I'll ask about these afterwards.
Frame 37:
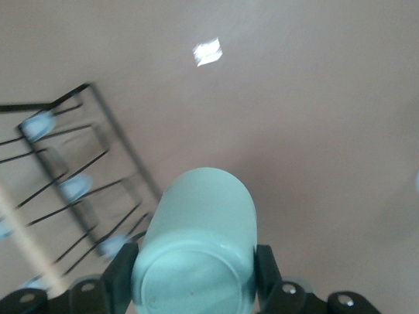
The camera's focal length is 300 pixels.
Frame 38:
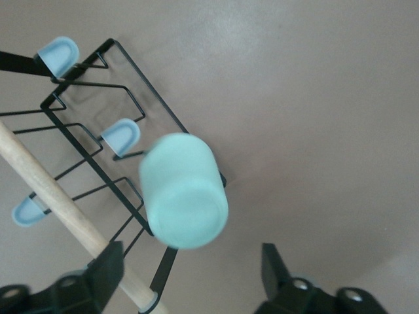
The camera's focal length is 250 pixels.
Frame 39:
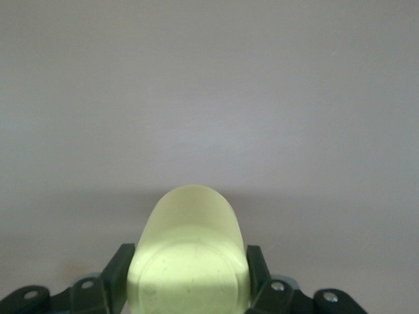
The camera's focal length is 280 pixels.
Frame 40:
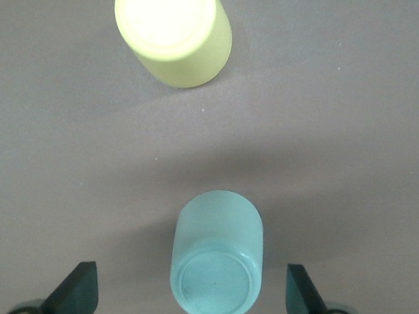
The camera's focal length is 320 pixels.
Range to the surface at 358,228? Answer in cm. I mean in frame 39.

Approx. 32.7 centimetres

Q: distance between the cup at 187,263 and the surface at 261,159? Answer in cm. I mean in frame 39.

Approx. 22.5 centimetres

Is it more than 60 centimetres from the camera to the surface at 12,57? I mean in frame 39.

No

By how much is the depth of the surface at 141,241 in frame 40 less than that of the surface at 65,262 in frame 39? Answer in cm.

4.8 centimetres

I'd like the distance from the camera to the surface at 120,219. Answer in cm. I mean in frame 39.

Approx. 33.0 centimetres

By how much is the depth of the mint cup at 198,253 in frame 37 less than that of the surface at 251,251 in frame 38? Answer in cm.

23.2 centimetres

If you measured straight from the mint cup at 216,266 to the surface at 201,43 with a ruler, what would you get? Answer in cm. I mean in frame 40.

Approx. 12.9 centimetres

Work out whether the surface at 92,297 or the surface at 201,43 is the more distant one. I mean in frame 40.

The surface at 201,43

